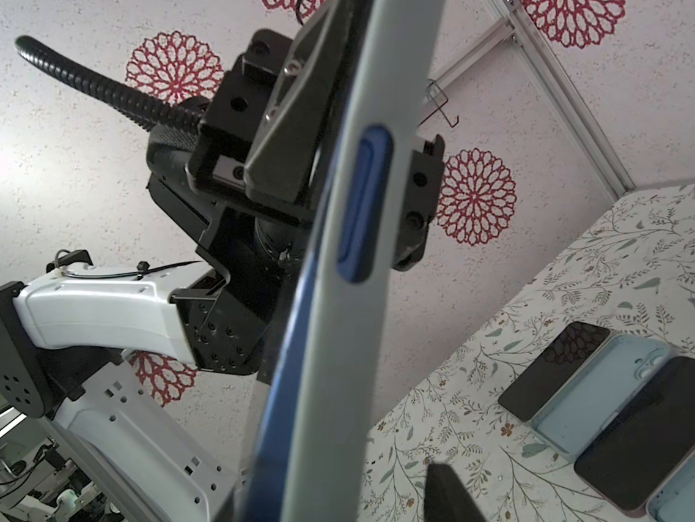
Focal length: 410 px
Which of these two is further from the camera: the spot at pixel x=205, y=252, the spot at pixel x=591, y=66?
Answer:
spot at pixel x=591, y=66
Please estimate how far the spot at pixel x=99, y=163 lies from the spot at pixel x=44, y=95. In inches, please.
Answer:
5.1
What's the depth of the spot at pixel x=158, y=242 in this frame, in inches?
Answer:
27.9
